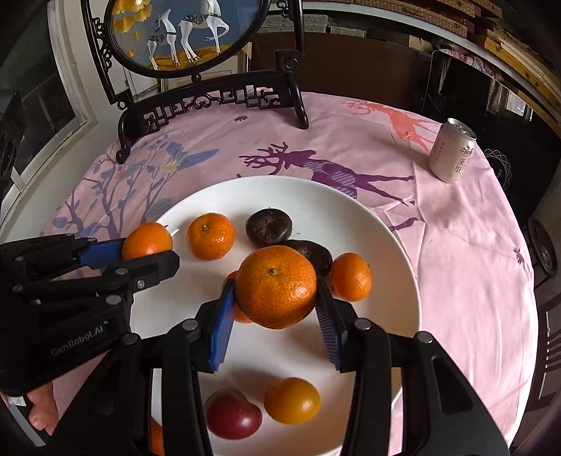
| farther one between the orange seen at (x=275, y=281) and the dark fruit seen at (x=269, y=227) | dark fruit |
| estimated depth of the drink can (centimetres) | 21.4 |
| width across the orange seen at (x=275, y=281) (centimetres) | 4.1 |
